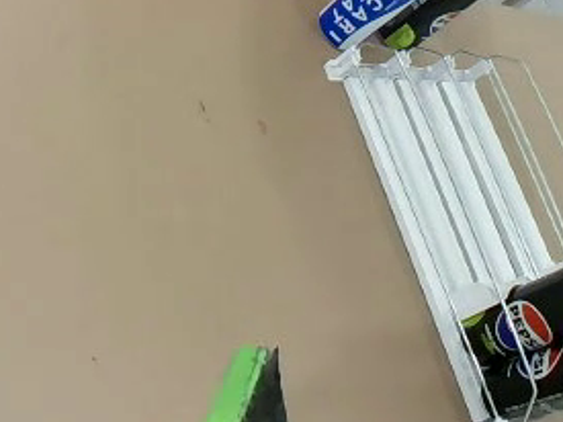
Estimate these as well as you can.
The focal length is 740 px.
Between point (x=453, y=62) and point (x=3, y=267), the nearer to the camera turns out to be point (x=3, y=267).
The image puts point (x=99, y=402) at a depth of 449 millimeters.
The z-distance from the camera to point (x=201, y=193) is 559 millimeters.
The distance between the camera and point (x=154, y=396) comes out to 473 millimeters.
